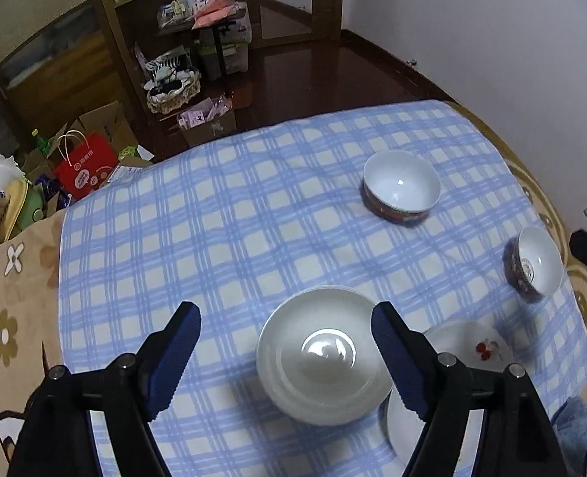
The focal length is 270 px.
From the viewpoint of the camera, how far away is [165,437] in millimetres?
224

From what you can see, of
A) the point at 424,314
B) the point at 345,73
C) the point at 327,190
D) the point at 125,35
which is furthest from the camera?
the point at 345,73

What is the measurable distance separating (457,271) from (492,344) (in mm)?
111

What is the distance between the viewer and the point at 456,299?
29.1 centimetres

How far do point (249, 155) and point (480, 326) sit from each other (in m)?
0.410

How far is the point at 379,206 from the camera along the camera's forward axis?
33.2 centimetres

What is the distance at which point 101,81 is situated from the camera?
0.834 m

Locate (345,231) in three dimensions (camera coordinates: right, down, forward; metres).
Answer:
(0.067, -0.009, 0.345)

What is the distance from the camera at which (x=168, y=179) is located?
0.396 meters

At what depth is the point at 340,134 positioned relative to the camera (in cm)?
43.1

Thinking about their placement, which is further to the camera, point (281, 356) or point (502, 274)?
point (502, 274)

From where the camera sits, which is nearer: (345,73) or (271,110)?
(271,110)

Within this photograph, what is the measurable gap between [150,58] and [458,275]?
5.035ft

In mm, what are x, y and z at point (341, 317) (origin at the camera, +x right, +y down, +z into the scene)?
(50, 81, 265)

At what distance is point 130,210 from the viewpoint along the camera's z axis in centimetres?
37.3

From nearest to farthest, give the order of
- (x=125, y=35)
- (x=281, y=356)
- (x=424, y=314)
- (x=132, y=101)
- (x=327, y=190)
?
(x=281, y=356), (x=424, y=314), (x=327, y=190), (x=125, y=35), (x=132, y=101)

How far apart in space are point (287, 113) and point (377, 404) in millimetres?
1238

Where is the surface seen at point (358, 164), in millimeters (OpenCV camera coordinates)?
(103, -117, 405)

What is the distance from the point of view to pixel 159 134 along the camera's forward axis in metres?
1.087

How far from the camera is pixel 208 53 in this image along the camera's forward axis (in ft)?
3.689

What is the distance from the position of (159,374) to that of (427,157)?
472 millimetres

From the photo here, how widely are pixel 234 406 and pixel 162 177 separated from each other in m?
0.357

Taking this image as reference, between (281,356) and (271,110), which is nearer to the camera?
(281,356)
